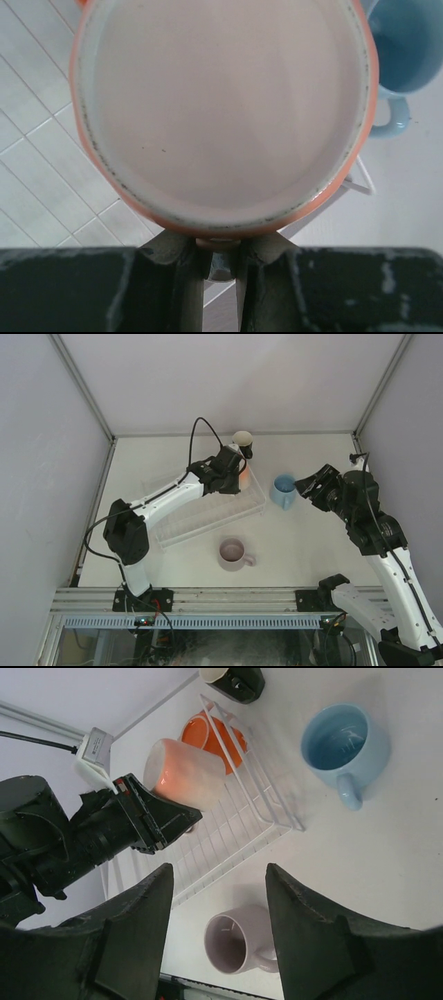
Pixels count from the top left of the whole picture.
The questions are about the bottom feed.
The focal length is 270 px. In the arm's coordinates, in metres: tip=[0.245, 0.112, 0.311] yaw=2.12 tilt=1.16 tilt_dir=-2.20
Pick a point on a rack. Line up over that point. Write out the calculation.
Rack: at (236, 824)
Where the gripper would land: (363, 865)
Gap right in the picture ≈ -0.230 m
Gap up in the picture ≈ 0.081 m
Picture right, in the arm's axes = (cos(yaw), sin(yaw)) = (cos(2.12), sin(2.12)) = (-0.522, 0.853)
Picture up, in the arm's axes = (-sin(yaw), cos(yaw)) = (-0.853, -0.522)
Move = gap right · picture right + gap up · picture up = -0.230 · (-0.522, 0.853) + 0.081 · (-0.853, -0.522) = (0.051, -0.238) m
Goal = tip + move = (0.245, 0.112) + (0.051, -0.238) = (0.296, -0.126) m
Length of the move = √(0.051² + (-0.238)²) = 0.243 m
Lined up to begin with (within 0.02 m)? 0.243 ≥ 0.02, so no
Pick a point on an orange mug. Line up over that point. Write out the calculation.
Orange mug: at (213, 737)
Where the gripper would land: (363, 865)
Gap right in the picture ≈ -0.181 m
Gap up in the picture ≈ 0.202 m
Picture right, in the arm's axes = (cos(yaw), sin(yaw)) = (cos(2.12), sin(2.12)) = (-0.522, 0.853)
Picture up, in the arm's axes = (-sin(yaw), cos(yaw)) = (-0.853, -0.522)
Move = gap right · picture right + gap up · picture up = -0.181 · (-0.522, 0.853) + 0.202 · (-0.853, -0.522) = (-0.078, -0.260) m
Goal = tip + move = (0.245, 0.112) + (-0.078, -0.260) = (0.167, -0.148) m
Length of the move = √((-0.078)² + (-0.260)²) = 0.271 m
Lined up to begin with (within 0.02 m)? 0.271 ≥ 0.02, so no
